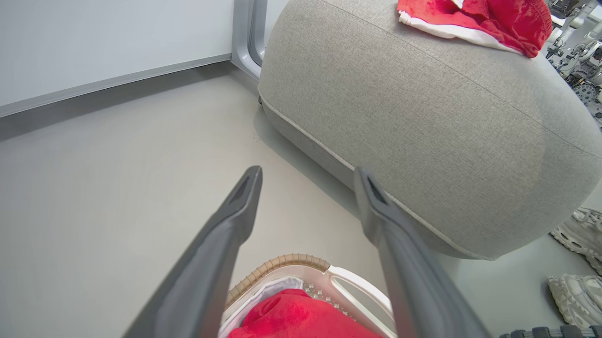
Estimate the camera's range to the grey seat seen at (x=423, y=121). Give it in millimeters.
Approximately 333 millimeters.
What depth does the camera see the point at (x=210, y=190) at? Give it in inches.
Approximately 18.4 inches.
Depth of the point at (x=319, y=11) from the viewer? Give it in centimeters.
Approximately 37.0 centimeters.
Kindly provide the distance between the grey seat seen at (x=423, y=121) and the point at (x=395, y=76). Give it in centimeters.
Approximately 7.9 centimeters.
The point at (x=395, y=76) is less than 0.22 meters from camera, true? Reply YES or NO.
NO.
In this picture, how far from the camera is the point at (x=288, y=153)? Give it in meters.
Approximately 0.602 meters.
